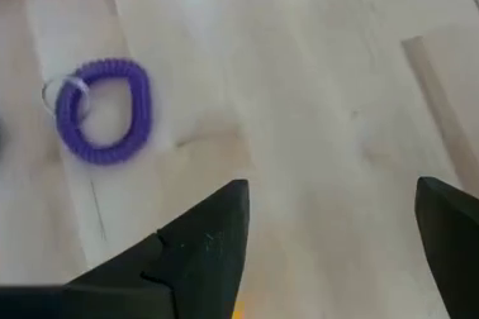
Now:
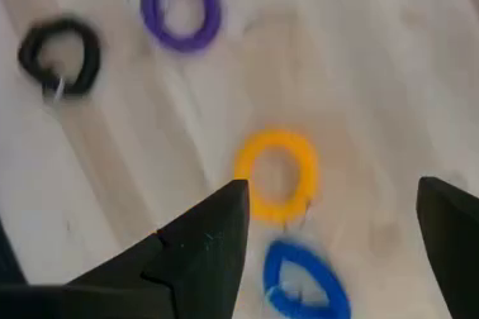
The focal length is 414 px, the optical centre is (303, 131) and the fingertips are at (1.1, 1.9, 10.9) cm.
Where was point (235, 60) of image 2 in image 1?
[158, 175]
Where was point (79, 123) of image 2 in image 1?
out of view
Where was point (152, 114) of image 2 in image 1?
[45, 235]
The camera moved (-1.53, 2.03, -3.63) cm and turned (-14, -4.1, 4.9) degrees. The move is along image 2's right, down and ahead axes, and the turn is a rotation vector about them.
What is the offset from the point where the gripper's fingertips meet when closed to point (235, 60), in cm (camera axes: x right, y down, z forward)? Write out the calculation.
In image 1: (158, 175)
Lens distortion: small
Corrected for the turn = (158, 175) rotated by (14, 4.1, -4.9) degrees = (190, 84)
Shift in x = 190 − 235 = -45 px
Pixels from centre = 190 − 303 = -113 px
Depth = (focal length × move right − pixels from centre × move ahead) ÷ shift = (414 × (-1.53) − (-113) × (-3.63)) ÷ (-45) = (-633.42 − 410.19) ÷ (-45) = -1043.61 ÷ (-45) = 23.2 cm
Right of the camera = (x − centre x) × depth ÷ focal length = (235 − 303) × 23.2 ÷ 414 = -3.8 cm
Down from the camera = (y − centre y) × depth ÷ focal length = (60 − 131) × 23.2 ÷ 414 = -4.0 cm
From the fingertips = (right, down, depth) − fingertips = (-3.8, -4.0, 23.2) − (1.1, 1.9, 10.9) = (-4.9, -5.9, 12.3) cm
Between the fingers? no
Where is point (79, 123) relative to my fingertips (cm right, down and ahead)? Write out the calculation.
In image 1: out of view, so can't triangulate
Estimated depth ≈ 25.3 cm
Right of the camera = (x − centre x) × depth ÷ focal length = (79 − 303) × 25.3 ÷ 414 = -13.7 cm
Down from the camera = (y − centre y) × depth ÷ focal length = (123 − 131) × 25.3 ÷ 414 = -0.5 cm
From the fingertips = (right, down, depth) − fingertips = (-13.7, -0.5, 25.3) − (1.1, 1.9, 10.9) = (-14.8, -2.4, 14.4) cm
Between the fingers? no
